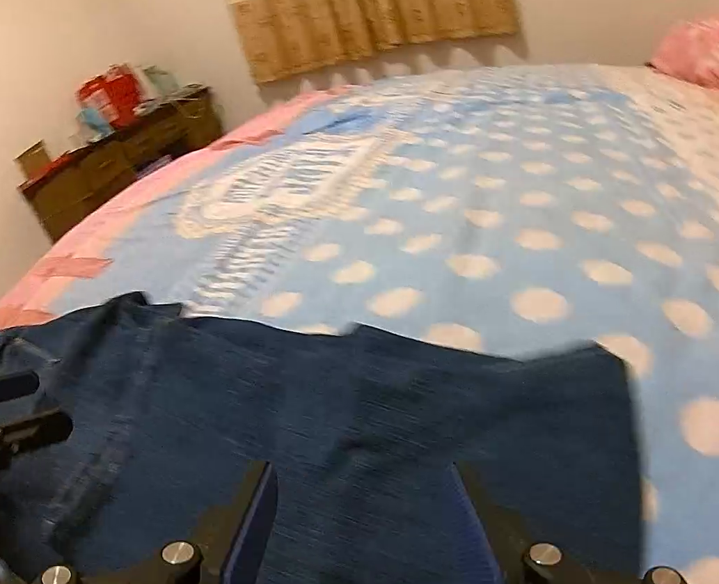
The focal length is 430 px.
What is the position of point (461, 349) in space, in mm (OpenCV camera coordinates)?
(52, 28, 213)

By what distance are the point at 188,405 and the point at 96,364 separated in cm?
11.9

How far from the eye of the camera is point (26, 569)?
0.16 m

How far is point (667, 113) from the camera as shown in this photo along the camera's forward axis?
0.51m

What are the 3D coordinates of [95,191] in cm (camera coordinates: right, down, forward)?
(-122.0, -51.7, 170.4)

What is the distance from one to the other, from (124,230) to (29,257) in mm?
1868

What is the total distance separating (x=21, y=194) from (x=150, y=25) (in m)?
1.39

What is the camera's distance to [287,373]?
0.735 feet

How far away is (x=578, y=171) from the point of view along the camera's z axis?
37.4 cm

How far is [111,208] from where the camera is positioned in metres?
0.69

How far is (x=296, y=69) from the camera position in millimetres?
2177

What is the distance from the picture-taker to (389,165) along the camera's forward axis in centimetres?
50.9

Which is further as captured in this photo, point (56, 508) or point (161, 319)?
point (161, 319)

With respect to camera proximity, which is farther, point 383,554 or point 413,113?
point 413,113

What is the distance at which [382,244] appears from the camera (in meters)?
0.34

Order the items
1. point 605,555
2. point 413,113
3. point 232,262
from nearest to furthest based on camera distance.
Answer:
point 605,555, point 232,262, point 413,113

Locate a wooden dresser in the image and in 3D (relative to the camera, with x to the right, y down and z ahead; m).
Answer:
[117, 159], at (-1.171, -0.698, 1.801)

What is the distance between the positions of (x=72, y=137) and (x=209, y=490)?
2688mm
